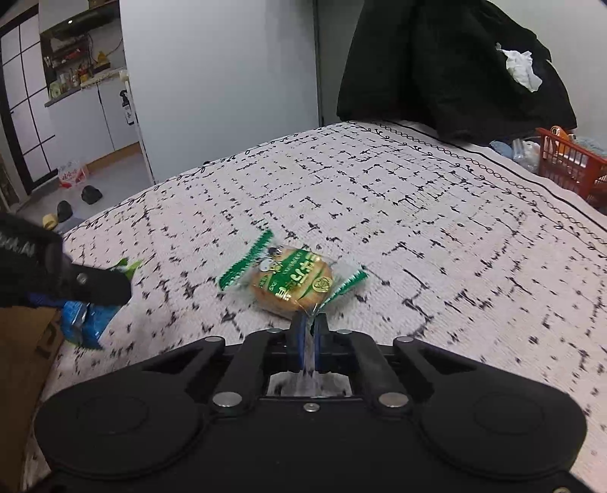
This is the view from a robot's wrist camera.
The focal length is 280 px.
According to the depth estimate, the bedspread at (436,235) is 21.8 centimeters from the camera.
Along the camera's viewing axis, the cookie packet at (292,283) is 15.6 centimeters out.
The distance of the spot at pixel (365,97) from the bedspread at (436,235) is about 30.9 centimeters.
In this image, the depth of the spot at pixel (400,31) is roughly 30.7 centimeters.
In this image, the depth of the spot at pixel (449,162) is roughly 31.4 centimeters.
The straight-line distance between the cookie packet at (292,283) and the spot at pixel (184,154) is 124.7 centimeters.
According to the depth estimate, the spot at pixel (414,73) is 33.8 centimeters from the camera.
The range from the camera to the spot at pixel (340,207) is 26.1 centimeters.
